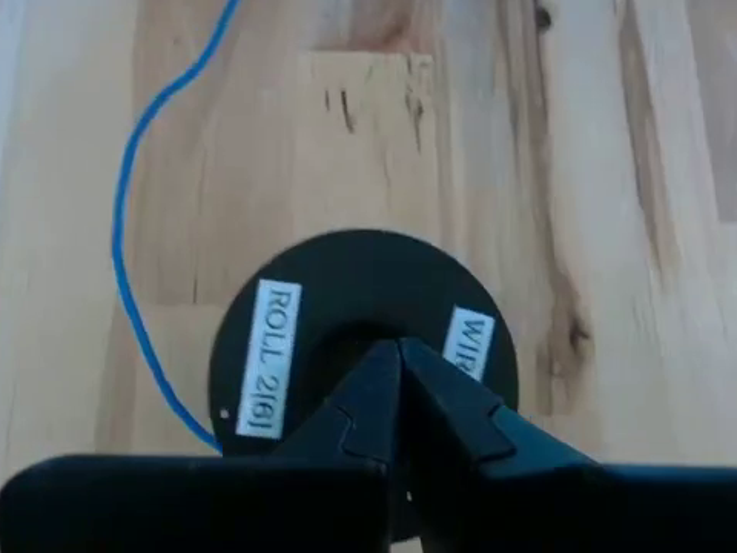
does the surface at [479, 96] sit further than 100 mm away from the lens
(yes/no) Yes.
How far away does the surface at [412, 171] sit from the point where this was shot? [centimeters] 15.4
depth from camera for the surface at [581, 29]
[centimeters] 17.1
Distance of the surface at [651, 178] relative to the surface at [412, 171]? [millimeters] 76
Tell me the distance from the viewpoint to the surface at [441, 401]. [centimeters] 7.5
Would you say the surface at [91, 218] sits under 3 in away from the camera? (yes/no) No.
